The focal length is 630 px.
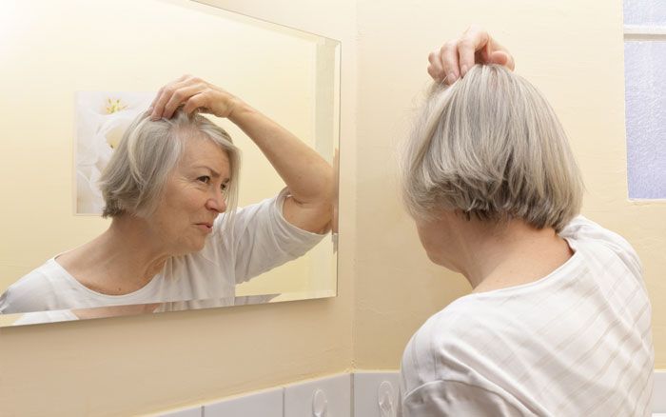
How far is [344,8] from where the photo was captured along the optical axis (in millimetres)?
1482

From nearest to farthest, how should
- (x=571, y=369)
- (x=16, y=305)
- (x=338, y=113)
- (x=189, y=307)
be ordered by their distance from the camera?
(x=571, y=369) < (x=16, y=305) < (x=189, y=307) < (x=338, y=113)

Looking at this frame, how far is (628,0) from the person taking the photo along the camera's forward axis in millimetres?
1555

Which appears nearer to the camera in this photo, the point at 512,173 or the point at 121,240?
the point at 512,173

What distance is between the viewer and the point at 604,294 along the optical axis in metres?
0.82

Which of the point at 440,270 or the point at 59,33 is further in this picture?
the point at 440,270

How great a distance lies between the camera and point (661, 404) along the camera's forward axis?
1426 millimetres

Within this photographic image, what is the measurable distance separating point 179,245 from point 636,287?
75 centimetres

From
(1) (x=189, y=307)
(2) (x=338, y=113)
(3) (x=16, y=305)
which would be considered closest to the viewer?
(3) (x=16, y=305)

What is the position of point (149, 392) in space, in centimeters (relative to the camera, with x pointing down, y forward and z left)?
(33, 114, 33)

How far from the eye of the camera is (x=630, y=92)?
154 centimetres

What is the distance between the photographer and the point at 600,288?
0.82m

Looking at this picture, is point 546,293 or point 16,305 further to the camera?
point 16,305

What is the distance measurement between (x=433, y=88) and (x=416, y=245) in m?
0.58

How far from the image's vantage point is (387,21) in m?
1.50

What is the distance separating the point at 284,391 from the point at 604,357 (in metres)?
0.73

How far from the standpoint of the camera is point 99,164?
3.42ft

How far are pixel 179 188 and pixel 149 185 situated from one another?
0.18ft

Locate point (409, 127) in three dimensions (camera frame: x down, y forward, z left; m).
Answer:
(-0.12, 0.97, -0.12)

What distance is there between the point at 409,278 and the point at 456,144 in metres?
0.68

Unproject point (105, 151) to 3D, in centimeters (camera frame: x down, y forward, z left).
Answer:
(-9, 105, 38)

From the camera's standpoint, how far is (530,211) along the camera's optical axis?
2.76ft

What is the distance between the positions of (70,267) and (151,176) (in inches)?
7.9
